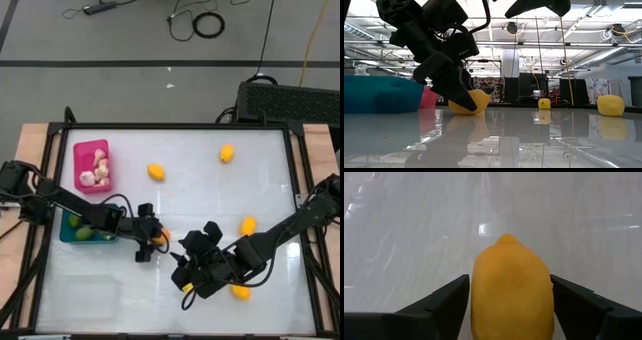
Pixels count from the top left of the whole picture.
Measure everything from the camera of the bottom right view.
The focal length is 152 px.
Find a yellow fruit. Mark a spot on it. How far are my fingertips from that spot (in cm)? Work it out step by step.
Where the fingertips would meet: at (508, 284), depth ≈ 11.0 cm
Yellow fruit: at (511, 295), depth ≈ 7.2 cm
Ahead = object depth - fingertip depth = 7.2 - 11.0 = -3.8 cm
Right of the fingertips ≈ -0.2 cm
Down from the fingertips ≈ -0.1 cm
Distance = sqrt(ahead^2 + right^2 + down^2) = sqrt((-3.8)^2 + (-0.2)^2 + (-0.1)^2) = 3.8 cm
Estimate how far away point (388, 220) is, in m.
0.152
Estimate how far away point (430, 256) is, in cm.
13.4
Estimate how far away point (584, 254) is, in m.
0.124
